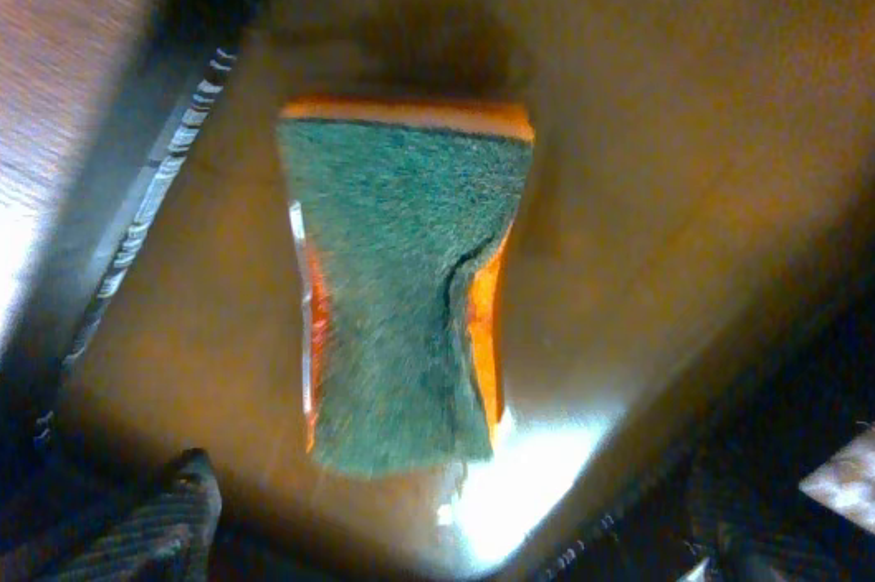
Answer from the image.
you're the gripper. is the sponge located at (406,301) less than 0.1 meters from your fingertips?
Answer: yes
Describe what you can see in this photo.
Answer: A sponge with a green scouring side and orange edges, pinched in at the middle, lies on a shiny brown surface with dark edges. A bright patch of light reflects off the surface near the bottom. Dark ridged gripper fingers show at the lower corners.
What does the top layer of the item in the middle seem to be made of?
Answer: It seems to be made of rough, fibrous scouring material.
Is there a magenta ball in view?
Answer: No, there is no magenta ball in view.
